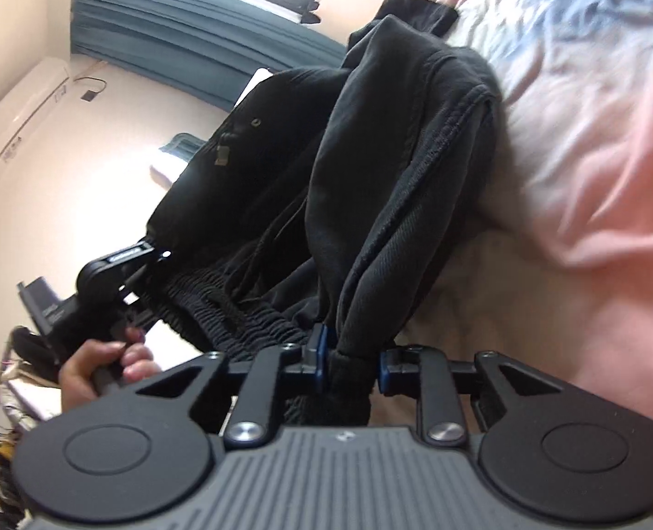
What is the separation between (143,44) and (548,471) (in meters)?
2.48

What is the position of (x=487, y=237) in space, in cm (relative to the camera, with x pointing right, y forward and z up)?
(9.4, 18.6, 1.6)

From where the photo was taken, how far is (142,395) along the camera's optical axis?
6.5 centimetres

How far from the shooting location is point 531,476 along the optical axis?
0.04 metres

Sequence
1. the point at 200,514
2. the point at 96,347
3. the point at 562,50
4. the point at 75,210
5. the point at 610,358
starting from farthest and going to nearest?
the point at 75,210, the point at 96,347, the point at 562,50, the point at 610,358, the point at 200,514

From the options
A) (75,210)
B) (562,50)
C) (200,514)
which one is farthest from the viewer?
(75,210)

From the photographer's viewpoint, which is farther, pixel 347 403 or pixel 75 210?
pixel 75 210

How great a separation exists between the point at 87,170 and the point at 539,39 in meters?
2.05

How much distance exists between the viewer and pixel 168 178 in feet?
5.47

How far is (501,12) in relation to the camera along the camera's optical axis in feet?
0.79

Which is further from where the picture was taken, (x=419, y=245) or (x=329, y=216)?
(x=329, y=216)

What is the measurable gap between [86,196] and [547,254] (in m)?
1.97

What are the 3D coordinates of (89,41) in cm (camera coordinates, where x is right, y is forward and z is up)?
(-172.6, 160.7, 155.4)

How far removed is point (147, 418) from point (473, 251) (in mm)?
187

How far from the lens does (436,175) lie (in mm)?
115

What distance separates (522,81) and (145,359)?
13.78 inches

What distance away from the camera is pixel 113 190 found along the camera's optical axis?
156.4cm

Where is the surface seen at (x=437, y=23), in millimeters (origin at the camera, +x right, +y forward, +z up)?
(136, 341, 306)

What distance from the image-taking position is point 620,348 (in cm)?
10.0

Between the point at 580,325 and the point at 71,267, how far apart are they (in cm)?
180.8

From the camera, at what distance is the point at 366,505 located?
4.2 cm

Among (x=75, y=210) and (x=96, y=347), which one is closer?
(x=96, y=347)

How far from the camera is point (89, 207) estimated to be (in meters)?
1.47
